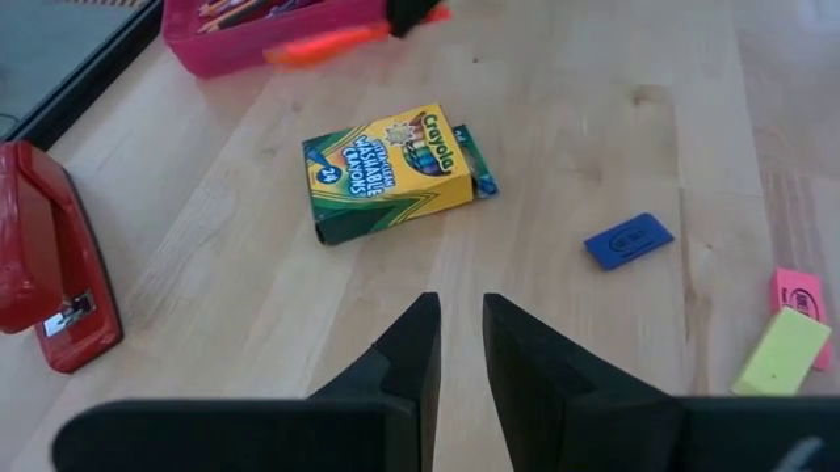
<question>Is a left pan the correct fix for the red stapler being off-centre?
[A] no
[B] yes</question>
<answer>B</answer>
<question>Which way would a fan aimed from the small blue eraser at (639, 235) at the small green eraser at (794, 338) push the air, left or right as seen by the camera?
[A] left
[B] right</question>
<answer>B</answer>
<question>Taking image rows numbered from the top, is the row of the small blue eraser at (639, 235) minus the row of the small green eraser at (794, 338) positive or negative?
[A] positive
[B] negative</question>
<answer>B</answer>
<question>If the small blue eraser at (639, 235) rolls and bumps the red stapler, does the red stapler get pushed right or left as the camera sees it?
[A] right
[B] left</question>
<answer>B</answer>
<question>From the camera's view, if the gripper moved a little leftward, would the space between it and the small green eraser at (794, 338) get smaller or larger?
[A] smaller
[B] larger</question>
<answer>B</answer>
